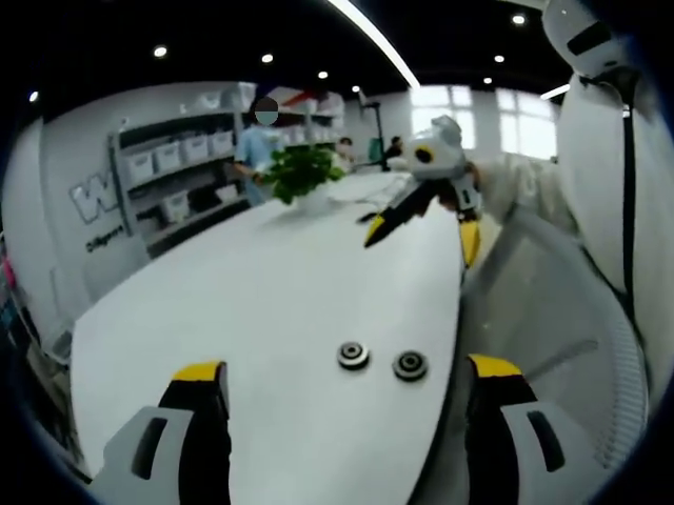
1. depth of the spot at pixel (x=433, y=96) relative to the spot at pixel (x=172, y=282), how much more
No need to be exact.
The difference in camera distance, the spot at pixel (x=433, y=96) minus the spot at pixel (x=172, y=282), is 315 centimetres.
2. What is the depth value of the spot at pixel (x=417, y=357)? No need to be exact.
Looking through the camera, the spot at pixel (x=417, y=357) is about 26 centimetres away.
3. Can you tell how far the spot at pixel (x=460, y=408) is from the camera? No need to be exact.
Measured from the camera, the spot at pixel (x=460, y=408) is 21 centimetres away.
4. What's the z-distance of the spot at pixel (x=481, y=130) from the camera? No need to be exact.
The spot at pixel (x=481, y=130) lies at roughly 352 centimetres from the camera.
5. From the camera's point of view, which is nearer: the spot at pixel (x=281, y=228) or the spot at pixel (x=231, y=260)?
Comparing the spot at pixel (x=281, y=228) and the spot at pixel (x=231, y=260), the smaller distance from the camera belongs to the spot at pixel (x=231, y=260).
